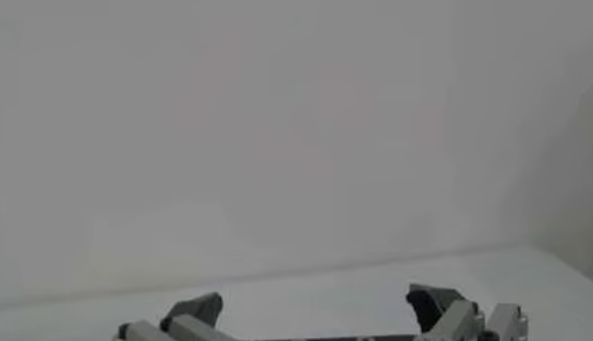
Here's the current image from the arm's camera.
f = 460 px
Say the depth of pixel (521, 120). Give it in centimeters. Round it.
About 51 centimeters.
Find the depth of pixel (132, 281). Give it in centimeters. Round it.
58 centimeters, roughly.
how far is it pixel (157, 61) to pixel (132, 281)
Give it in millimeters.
Approximately 277 millimeters.
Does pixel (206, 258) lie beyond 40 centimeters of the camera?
yes
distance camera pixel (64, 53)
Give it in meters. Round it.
Depth: 0.52 meters.
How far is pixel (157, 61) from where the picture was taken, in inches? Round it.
Close to 20 inches.
